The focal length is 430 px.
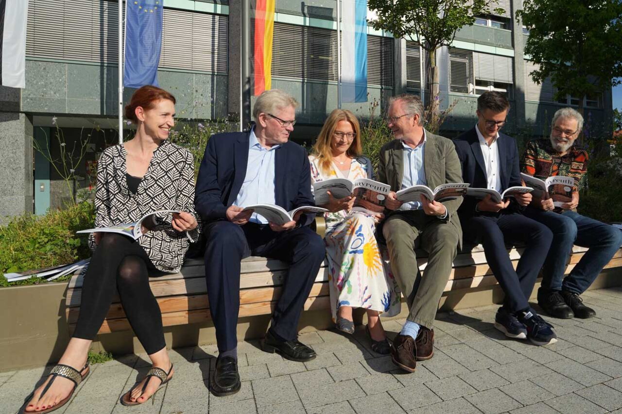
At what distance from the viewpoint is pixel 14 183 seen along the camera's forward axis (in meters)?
11.4

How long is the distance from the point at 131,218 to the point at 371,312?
5.68 feet

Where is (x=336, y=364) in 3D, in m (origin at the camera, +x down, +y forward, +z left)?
(1.01, 2.74, -0.16)

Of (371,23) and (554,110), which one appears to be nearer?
(371,23)

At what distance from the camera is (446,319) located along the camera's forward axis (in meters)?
3.58

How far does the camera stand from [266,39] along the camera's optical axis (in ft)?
42.6

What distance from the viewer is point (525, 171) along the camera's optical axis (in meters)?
4.22

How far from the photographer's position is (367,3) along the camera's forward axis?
12.8 metres

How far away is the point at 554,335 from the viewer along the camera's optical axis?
3020 mm

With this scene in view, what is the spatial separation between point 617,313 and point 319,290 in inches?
105

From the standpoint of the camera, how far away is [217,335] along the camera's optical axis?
102 inches

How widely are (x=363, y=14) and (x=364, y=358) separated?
1284 cm

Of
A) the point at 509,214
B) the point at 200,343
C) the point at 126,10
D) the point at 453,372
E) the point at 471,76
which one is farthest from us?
the point at 471,76

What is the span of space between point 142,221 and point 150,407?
100 centimetres

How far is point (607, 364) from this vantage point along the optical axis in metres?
2.70

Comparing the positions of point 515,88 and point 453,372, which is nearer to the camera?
point 453,372

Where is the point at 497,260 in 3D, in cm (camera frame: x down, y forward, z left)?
(41, 324, -141)

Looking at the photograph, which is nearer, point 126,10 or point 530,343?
point 530,343

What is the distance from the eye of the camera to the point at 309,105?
14.6 meters

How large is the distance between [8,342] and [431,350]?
2.67 meters

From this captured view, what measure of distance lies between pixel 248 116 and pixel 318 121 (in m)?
3.40

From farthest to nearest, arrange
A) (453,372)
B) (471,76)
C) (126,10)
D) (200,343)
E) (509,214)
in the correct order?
(471,76)
(126,10)
(509,214)
(200,343)
(453,372)

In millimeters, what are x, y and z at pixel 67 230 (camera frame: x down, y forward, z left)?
(191, 3432, 1951)
